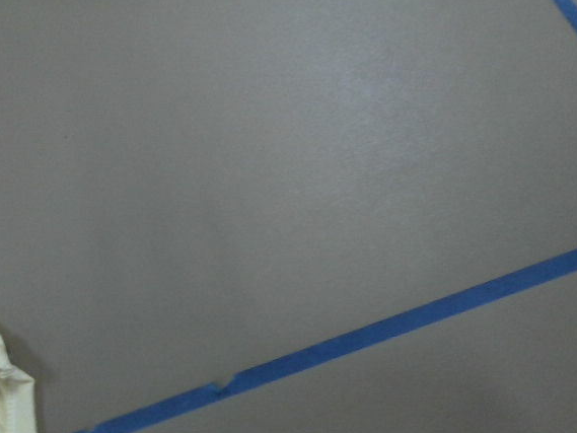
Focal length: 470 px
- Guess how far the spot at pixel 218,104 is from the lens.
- approximately 30.2 centimeters
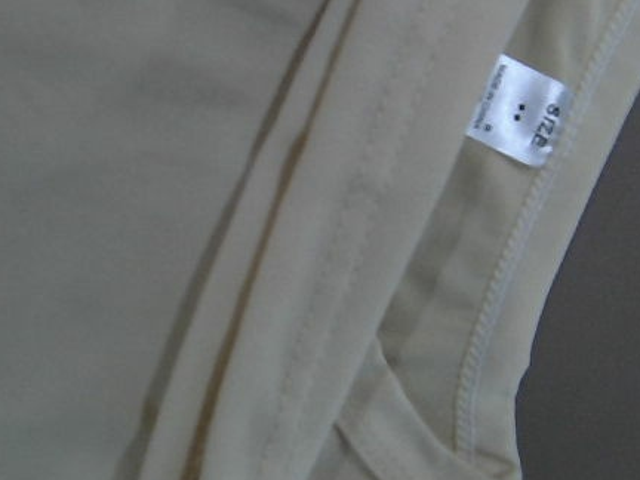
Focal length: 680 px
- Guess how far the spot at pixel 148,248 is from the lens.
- approximately 13.5 centimeters
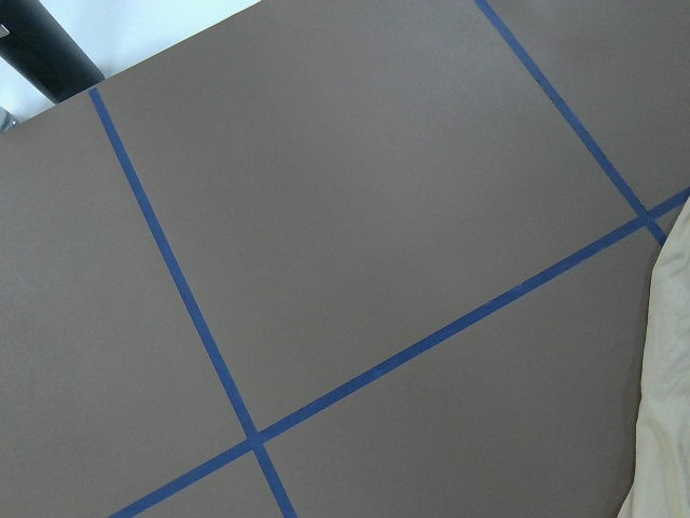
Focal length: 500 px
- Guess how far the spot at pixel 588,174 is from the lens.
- approximately 46.7 centimeters
